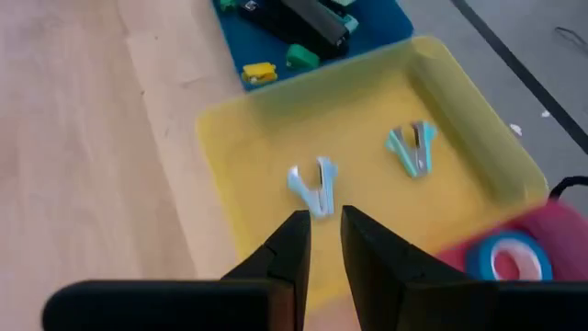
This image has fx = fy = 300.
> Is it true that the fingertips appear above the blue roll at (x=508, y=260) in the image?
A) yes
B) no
A) yes
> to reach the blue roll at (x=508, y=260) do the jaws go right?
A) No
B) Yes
B) Yes
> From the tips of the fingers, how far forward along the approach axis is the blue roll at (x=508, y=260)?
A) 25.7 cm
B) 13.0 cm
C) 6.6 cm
B) 13.0 cm
